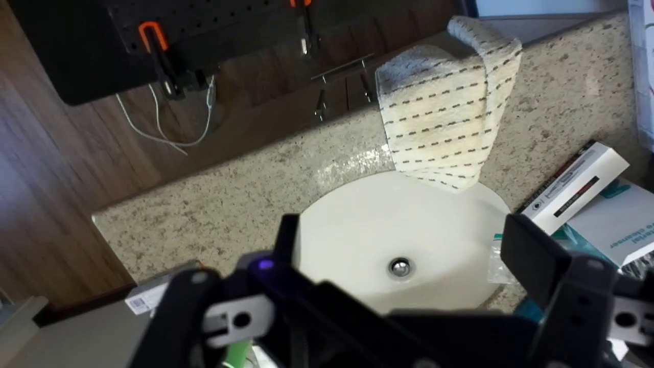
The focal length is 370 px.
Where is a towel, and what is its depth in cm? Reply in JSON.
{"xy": [443, 93], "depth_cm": 50.5}
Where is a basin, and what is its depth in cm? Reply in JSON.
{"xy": [396, 235], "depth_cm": 72.6}
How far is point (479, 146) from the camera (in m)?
0.51
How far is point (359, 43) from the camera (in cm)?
127.0
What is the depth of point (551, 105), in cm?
51.4
